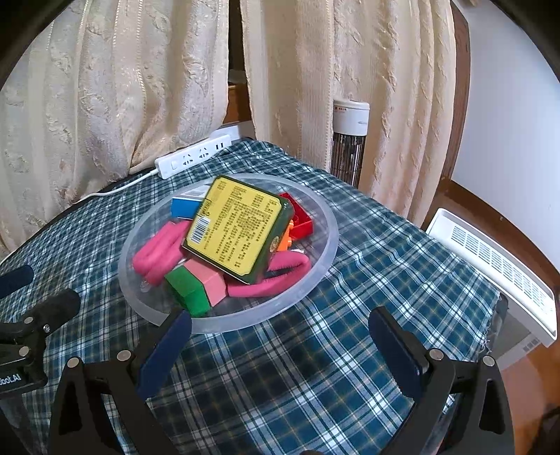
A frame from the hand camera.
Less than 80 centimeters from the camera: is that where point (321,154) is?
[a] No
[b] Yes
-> b
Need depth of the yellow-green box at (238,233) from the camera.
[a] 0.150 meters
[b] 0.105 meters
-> a
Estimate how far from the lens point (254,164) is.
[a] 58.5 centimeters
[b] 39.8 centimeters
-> b
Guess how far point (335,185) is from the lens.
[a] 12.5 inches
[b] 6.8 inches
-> a
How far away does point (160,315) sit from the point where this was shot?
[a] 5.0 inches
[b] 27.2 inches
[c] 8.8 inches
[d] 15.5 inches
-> a
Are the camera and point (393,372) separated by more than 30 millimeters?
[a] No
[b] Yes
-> b
